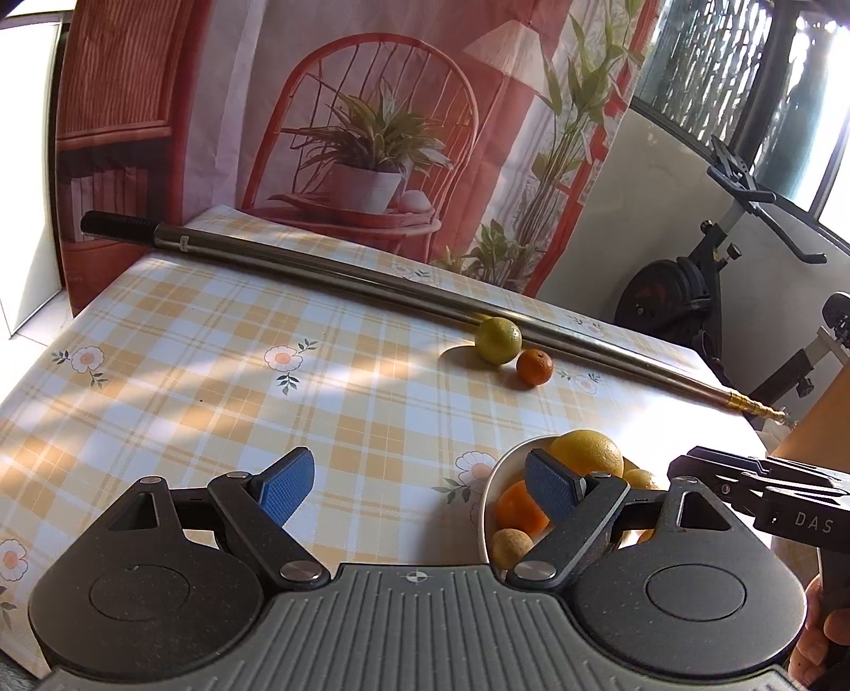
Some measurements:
Of the checked tablecloth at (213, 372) and the small mandarin, the one in front from the camera's view is the checked tablecloth.
The small mandarin is approximately 3.9 centimetres in width.
Judging by eye, the long metal pole is 40.0 centimetres from the camera.
Straight-line distance, the checked tablecloth to the small mandarin at (534, 367): 28.7 centimetres.
